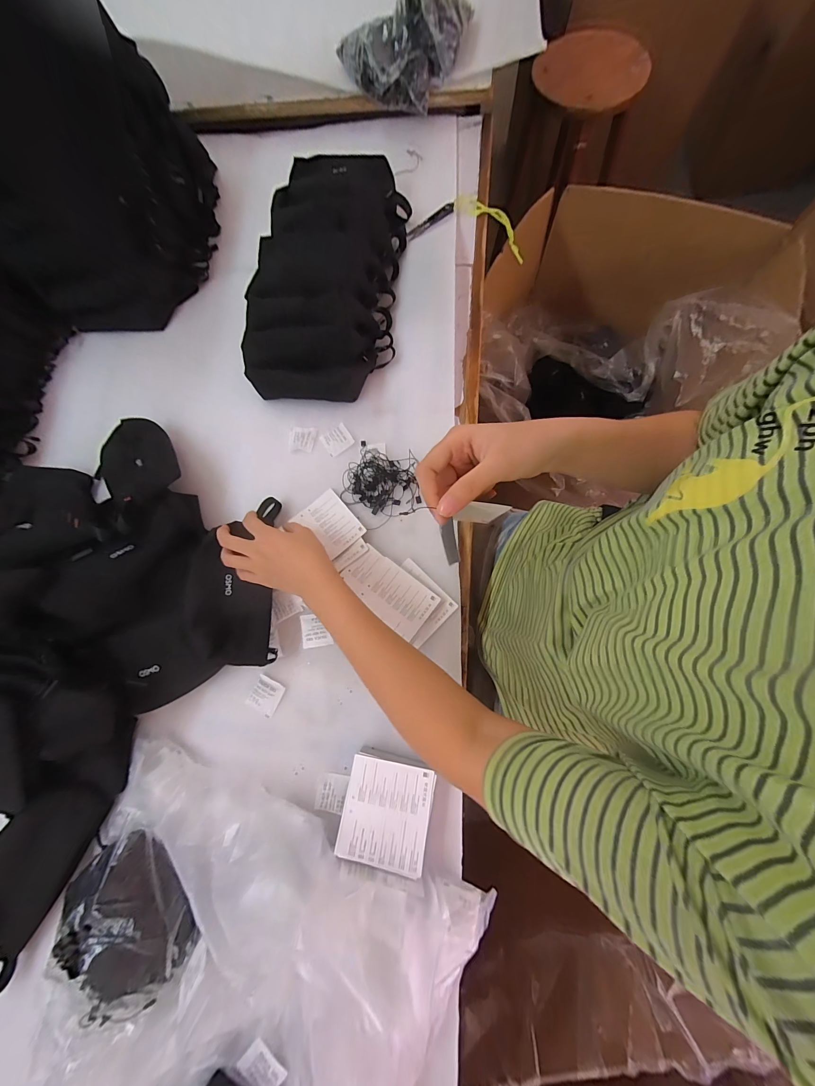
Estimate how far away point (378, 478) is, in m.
0.460
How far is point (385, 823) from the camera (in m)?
0.359
